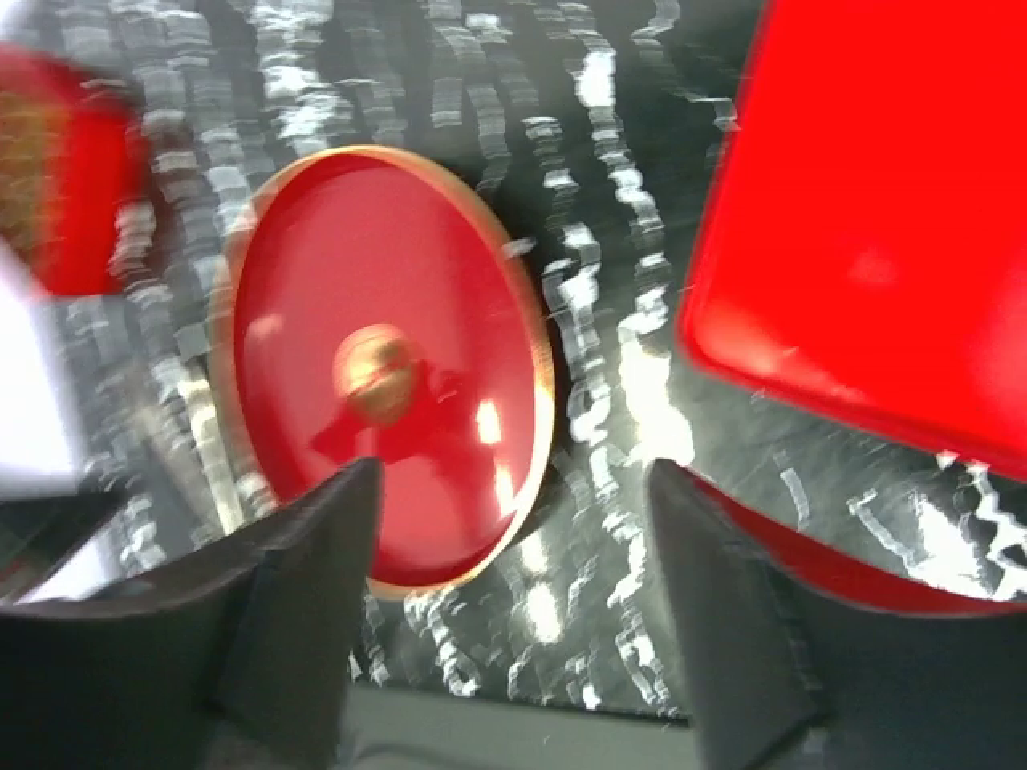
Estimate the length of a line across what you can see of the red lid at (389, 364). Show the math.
Physical size ≈ 29.2 cm
Endpoints: (336, 151), (444, 582)
Size in pixels = √((444 - 336)² + (582 - 151)²) = 444 px
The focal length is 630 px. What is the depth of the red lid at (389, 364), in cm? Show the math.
Distance from the camera = focal length · physical size / size in pixels = 630 · 29.2 / 444 = 41.4 cm
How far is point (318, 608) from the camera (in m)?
0.10
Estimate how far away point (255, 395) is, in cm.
51.6
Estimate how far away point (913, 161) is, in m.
0.26
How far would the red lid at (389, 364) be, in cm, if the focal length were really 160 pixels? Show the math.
Distance from the camera = focal length · physical size / size in pixels = 160 · 29.2 / 444 = 10.5 cm
